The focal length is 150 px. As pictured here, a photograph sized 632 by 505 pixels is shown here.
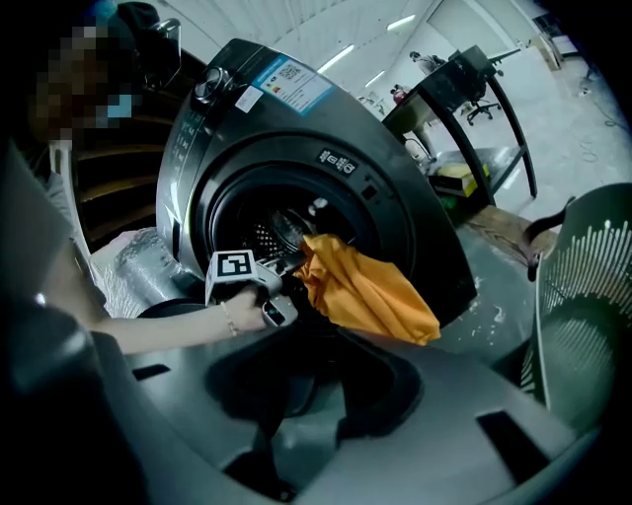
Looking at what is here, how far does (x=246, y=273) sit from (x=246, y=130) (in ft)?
0.694

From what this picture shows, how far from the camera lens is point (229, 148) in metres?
0.183

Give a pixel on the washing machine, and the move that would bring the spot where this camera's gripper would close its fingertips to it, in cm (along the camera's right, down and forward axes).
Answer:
(395,207), offset (12.7, -12.6, 10.6)

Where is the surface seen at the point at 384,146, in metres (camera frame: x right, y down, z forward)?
(0.091, -0.149, 0.170)

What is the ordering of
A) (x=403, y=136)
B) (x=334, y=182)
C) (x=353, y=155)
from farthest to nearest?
(x=403, y=136), (x=334, y=182), (x=353, y=155)

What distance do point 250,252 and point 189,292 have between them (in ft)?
1.552

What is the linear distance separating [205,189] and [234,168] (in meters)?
0.080

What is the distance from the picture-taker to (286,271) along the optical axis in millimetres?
257

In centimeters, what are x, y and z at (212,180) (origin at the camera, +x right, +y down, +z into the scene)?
(-19.2, -13.3, 22.1)

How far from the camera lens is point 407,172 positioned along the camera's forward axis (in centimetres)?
18.3

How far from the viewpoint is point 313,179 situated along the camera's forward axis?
0.689ft

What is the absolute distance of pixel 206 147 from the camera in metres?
0.181

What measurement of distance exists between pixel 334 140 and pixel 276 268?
21.4 centimetres

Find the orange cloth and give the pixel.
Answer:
[365, 287]

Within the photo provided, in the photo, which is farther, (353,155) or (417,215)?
(417,215)

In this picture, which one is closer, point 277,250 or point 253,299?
point 253,299

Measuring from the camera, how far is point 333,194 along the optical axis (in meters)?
0.219

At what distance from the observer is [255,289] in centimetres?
21.2

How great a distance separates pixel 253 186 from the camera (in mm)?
228
